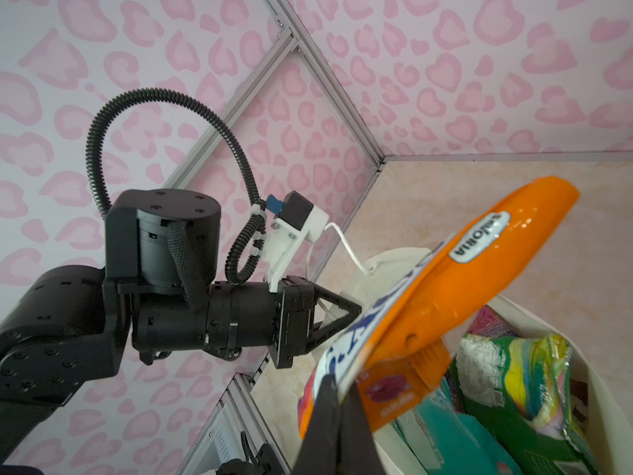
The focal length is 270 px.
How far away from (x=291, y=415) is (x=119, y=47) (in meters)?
0.731

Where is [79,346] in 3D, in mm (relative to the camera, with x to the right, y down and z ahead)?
(-155, 67, 186)

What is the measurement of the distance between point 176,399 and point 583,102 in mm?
999

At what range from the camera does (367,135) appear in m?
0.797

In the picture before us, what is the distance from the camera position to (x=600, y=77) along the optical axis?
36.1cm

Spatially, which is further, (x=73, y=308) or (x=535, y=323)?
(x=535, y=323)

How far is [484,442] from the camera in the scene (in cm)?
22.7

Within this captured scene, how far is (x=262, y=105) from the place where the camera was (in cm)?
64.7

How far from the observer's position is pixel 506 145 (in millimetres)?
541

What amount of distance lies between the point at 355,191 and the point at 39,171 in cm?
70.0

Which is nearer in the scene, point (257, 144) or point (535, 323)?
point (535, 323)

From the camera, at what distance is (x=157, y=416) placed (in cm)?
65.5

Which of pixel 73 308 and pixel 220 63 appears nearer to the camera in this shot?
pixel 73 308

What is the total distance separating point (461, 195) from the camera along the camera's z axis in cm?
55.6

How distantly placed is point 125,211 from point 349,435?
0.616 ft

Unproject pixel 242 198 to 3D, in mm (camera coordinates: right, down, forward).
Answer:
(-179, -89, 669)

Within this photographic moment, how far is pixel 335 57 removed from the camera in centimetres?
64.6

